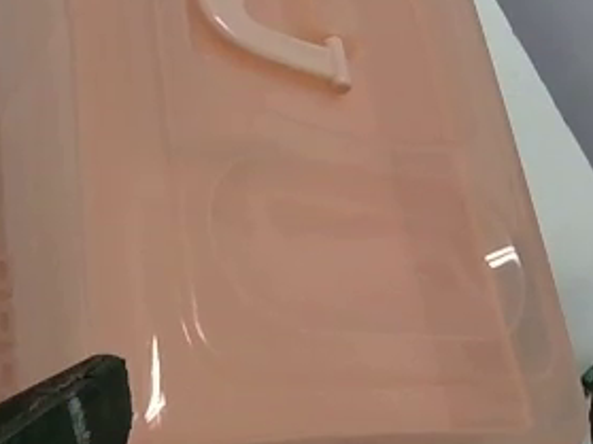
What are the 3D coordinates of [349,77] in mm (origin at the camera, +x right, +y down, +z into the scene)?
(21, -54, 316)

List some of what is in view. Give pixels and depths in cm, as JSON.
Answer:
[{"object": "lid", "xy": [211, 192], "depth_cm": 27.7}]

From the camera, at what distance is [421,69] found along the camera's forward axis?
1.128 ft

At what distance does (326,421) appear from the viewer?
0.836ft

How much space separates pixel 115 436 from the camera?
14.6 centimetres

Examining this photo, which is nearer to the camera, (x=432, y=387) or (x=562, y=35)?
(x=432, y=387)

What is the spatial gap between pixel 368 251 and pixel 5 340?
125 mm

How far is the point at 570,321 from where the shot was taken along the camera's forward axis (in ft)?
2.171

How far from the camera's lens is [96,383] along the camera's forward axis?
137 mm

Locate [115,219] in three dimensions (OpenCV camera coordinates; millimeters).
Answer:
(-53, 0, 254)

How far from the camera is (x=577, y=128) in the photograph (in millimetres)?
863

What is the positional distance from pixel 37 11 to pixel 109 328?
11.3cm

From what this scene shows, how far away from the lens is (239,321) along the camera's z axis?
258mm

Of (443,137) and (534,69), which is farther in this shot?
(534,69)

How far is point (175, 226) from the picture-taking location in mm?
264

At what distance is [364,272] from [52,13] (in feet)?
0.433

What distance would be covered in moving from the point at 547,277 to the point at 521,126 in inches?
17.63
